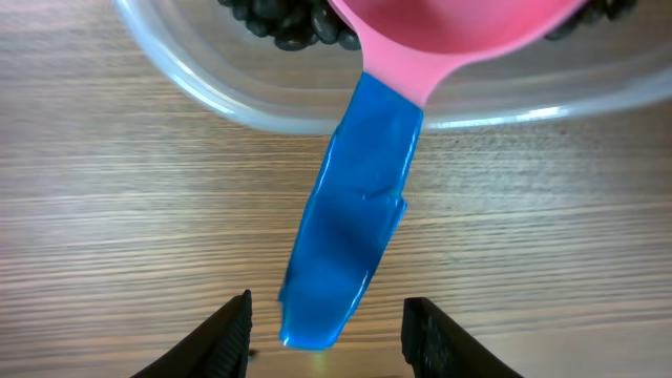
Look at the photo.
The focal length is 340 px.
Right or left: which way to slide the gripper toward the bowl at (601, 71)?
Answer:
right
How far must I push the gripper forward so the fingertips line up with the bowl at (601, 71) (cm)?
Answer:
9.9cm
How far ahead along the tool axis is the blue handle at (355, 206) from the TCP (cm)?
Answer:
0.9cm
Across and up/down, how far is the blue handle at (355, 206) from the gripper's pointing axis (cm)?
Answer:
0.6cm to the right, 2.9cm up
